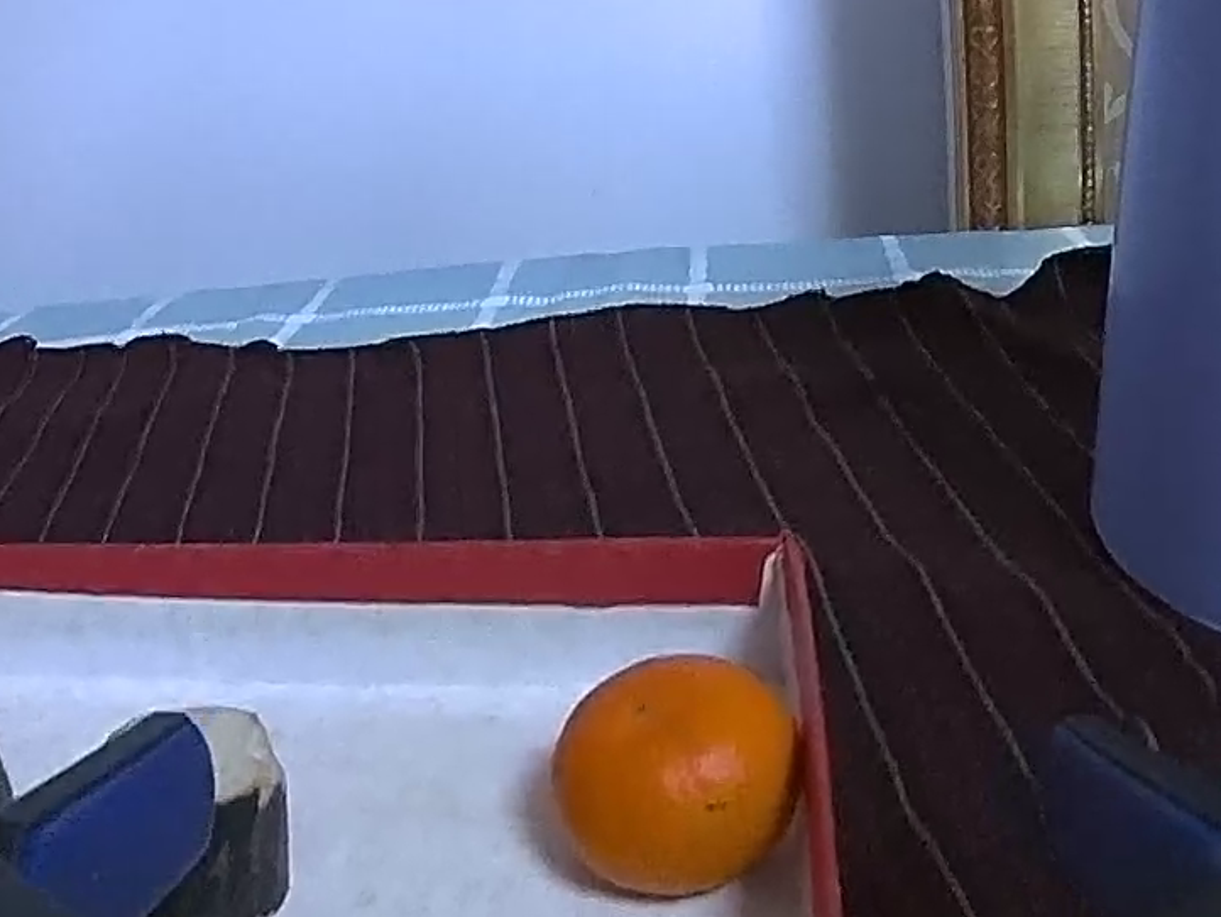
**Question:** For my lab report, what is the width of the orange @ (673, 760)? Roughly is fine.
**Answer:** 4 centimeters

